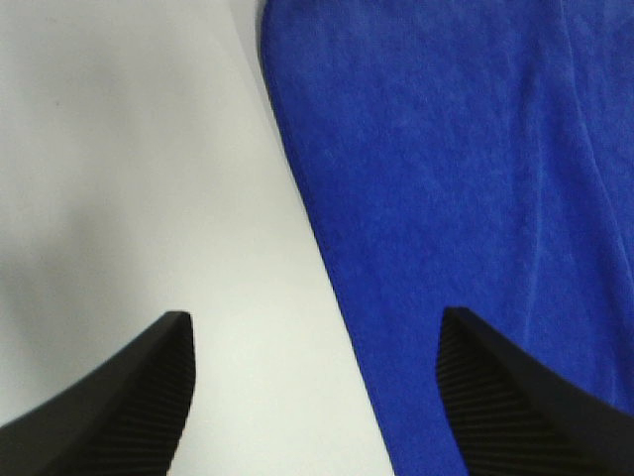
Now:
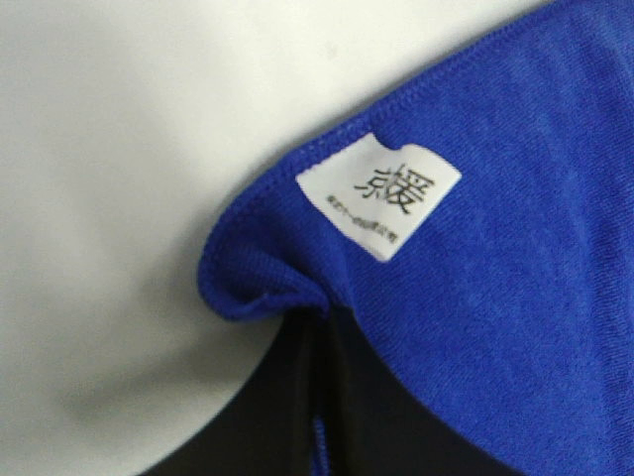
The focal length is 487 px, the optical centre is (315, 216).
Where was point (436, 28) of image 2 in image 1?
out of view
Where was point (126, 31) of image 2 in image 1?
out of view
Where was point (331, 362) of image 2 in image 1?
on the gripper
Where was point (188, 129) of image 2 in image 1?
out of view
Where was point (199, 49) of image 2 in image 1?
out of view
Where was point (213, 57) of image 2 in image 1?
out of view
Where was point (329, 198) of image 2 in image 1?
out of view
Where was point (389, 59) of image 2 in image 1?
out of view
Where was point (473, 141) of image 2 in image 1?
out of view
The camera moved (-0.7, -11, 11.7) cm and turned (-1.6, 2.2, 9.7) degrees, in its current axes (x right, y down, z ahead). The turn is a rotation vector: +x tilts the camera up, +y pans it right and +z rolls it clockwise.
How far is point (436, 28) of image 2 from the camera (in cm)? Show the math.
Same point in image 1: out of view, so can't triangulate
Depth ≈ 13.4 cm
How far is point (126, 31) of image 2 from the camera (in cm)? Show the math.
Same point in image 1: out of view, so can't triangulate
Depth ≈ 10.1 cm
